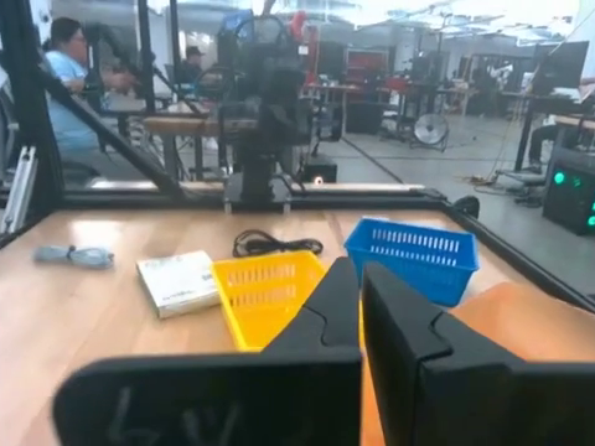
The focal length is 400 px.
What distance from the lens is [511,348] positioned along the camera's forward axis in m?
0.371

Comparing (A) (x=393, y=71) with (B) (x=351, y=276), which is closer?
(B) (x=351, y=276)

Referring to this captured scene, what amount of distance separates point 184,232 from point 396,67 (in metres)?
4.393

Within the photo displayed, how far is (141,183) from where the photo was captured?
81.1 cm

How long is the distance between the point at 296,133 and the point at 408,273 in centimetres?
22.5

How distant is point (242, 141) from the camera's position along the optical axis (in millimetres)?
568

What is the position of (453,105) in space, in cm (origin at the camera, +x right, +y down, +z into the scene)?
(179.3, -134.9, 451.8)

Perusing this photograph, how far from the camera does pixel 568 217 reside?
126.33 inches

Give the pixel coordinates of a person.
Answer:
(68, 81)

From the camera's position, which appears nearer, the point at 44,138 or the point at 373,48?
the point at 44,138

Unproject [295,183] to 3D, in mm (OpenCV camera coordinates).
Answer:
(-2, -76, 790)

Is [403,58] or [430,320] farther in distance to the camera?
[403,58]

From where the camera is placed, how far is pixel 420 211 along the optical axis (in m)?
0.777

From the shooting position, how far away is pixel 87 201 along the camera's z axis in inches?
28.65

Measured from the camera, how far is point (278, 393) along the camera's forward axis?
0.037 meters

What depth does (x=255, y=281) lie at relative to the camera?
435mm

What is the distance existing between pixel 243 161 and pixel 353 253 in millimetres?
347

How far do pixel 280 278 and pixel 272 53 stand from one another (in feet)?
1.064
